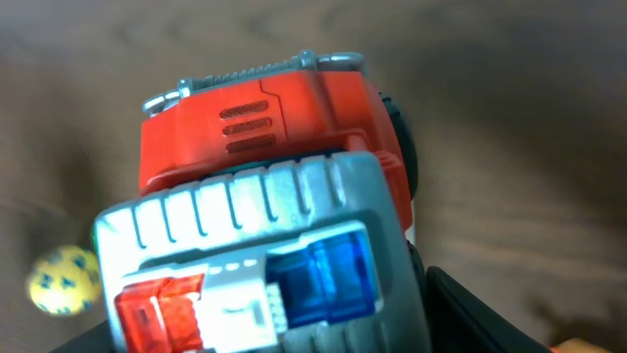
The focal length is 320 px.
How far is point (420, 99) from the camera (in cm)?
30.7
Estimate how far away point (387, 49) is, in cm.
32.4
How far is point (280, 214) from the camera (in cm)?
6.5
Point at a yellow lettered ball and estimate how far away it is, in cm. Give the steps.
Position in the image: (64, 278)
Opposite edges: (64, 246), (64, 315)
Size in pixels = 315 − 246 = 69 px
Actual size ≈ 6.7 cm
Distance from the camera = focal length × actual size ÷ size in pixels = 320 × 6.7 ÷ 69 = 31.1 cm
